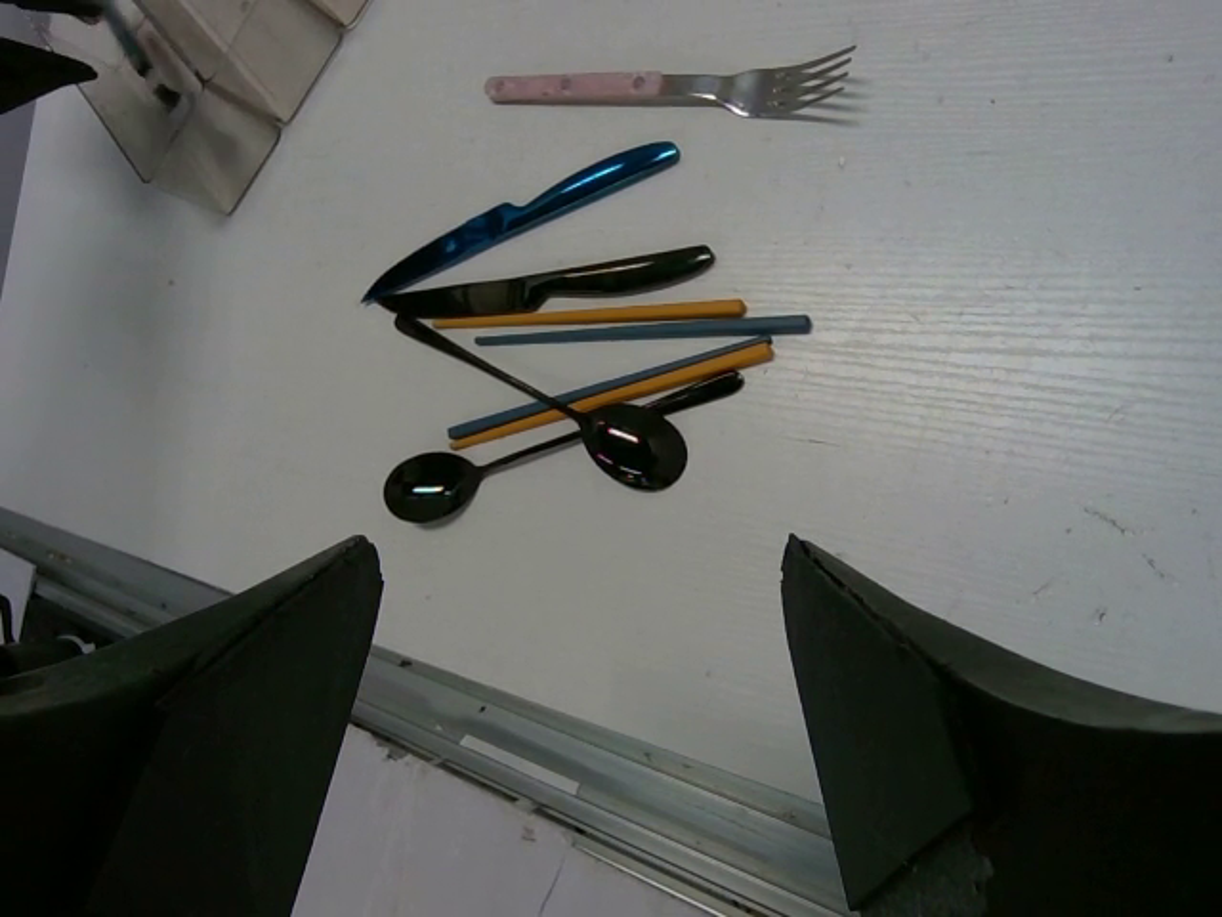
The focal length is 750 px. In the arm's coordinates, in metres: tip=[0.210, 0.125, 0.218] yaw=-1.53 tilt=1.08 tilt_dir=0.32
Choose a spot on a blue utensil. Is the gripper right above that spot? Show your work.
Blue utensil: pixel (778, 323)
Spot straight below the gripper: (811, 560)
Offset right in the picture ≈ -0.011 m
Offset up in the picture ≈ 0.108 m
Picture right, in the arm's axes = (cos(yaw), sin(yaw)) = (cos(-1.53), sin(-1.53)) = (0.041, -0.999)
Picture up, in the arm's axes = (-sin(yaw), cos(yaw)) = (0.999, 0.041)
Move = offset right × picture right + offset up × picture up = -0.011 × (0.041, -0.999) + 0.108 × (0.999, 0.041) = (0.107, 0.015) m
Goal = tip + move = (0.210, 0.125) + (0.107, 0.015) = (0.317, 0.140) m
Length of the move = √(0.107² + 0.015²) = 0.108 m
Lined up (within 0.02 m)? 0.108 ≥ 0.02, so no
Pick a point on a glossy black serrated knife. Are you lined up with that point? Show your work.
Glossy black serrated knife: pixel (652, 272)
Spot straight below the gripper: (811, 560)
Offset right in the picture ≈ -0.074 m
Offset up in the picture ≈ 0.143 m
Picture right, in the arm's axes = (cos(yaw), sin(yaw)) = (cos(-1.53), sin(-1.53)) = (0.041, -0.999)
Picture up, in the arm's axes = (-sin(yaw), cos(yaw)) = (0.999, 0.041)
Move = offset right × picture right + offset up × picture up = -0.074 × (0.041, -0.999) + 0.143 × (0.999, 0.041) = (0.140, 0.080) m
Goal = tip + move = (0.210, 0.125) + (0.140, 0.080) = (0.350, 0.205) m
Length of the move = √(0.140² + 0.080²) = 0.161 m
Lined up (within 0.02 m)? 0.161 ≥ 0.02, so no
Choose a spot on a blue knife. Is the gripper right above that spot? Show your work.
Blue knife: pixel (646, 161)
Spot straight below the gripper: (811, 560)
Offset right in the picture ≈ -0.077 m
Offset up in the picture ≈ 0.203 m
Picture right, in the arm's axes = (cos(yaw), sin(yaw)) = (cos(-1.53), sin(-1.53)) = (0.041, -0.999)
Picture up, in the arm's axes = (-sin(yaw), cos(yaw)) = (0.999, 0.041)
Move = offset right × picture right + offset up × picture up = -0.077 × (0.041, -0.999) + 0.203 × (0.999, 0.041) = (0.200, 0.085) m
Goal = tip + move = (0.210, 0.125) + (0.200, 0.085) = (0.410, 0.210) m
Length of the move = √(0.200² + 0.085²) = 0.217 m
Lined up (within 0.02 m)? 0.217 ≥ 0.02, so no
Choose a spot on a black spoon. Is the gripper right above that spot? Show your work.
Black spoon: pixel (634, 444)
Spot straight below the gripper: (811, 560)
Offset right in the picture ≈ -0.083 m
Offset up in the picture ≈ 0.056 m
Picture right, in the arm's axes = (cos(yaw), sin(yaw)) = (cos(-1.53), sin(-1.53)) = (0.041, -0.999)
Picture up, in the arm's axes = (-sin(yaw), cos(yaw)) = (0.999, 0.041)
Move = offset right × picture right + offset up × picture up = -0.083 × (0.041, -0.999) + 0.056 × (0.999, 0.041) = (0.053, 0.085) m
Goal = tip + move = (0.210, 0.125) + (0.053, 0.085) = (0.263, 0.210) m
Length of the move = √(0.053² + 0.085²) = 0.100 m
Lined up (within 0.02 m)? 0.100 ≥ 0.02, so no
